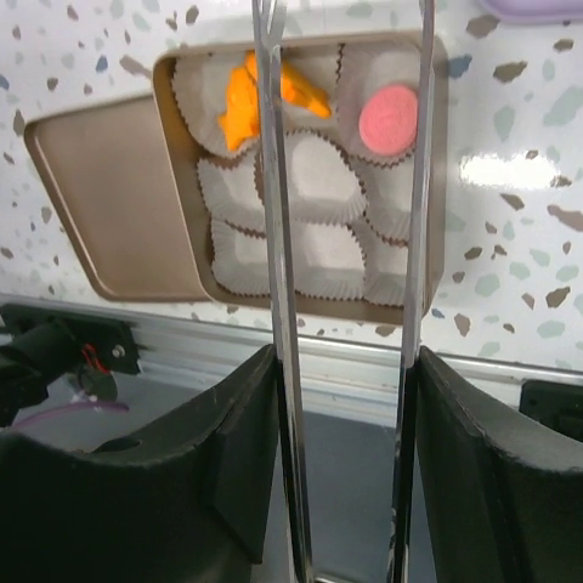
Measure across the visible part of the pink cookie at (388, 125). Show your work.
Real size ≈ 4.3 cm
Edges: (388, 86), (388, 156)
Size in pixels = 156 - 86 = 70 px
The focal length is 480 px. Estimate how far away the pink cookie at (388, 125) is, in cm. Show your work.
Depth = focal length × real size / size in pixels = 480 × 4.3 / 70 = 29.5 cm
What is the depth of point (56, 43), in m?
0.386
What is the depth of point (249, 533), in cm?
9.8
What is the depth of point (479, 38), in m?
0.285
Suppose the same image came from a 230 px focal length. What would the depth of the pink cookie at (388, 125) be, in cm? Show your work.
Depth = focal length × real size / size in pixels = 230 × 4.3 / 70 = 14.1 cm
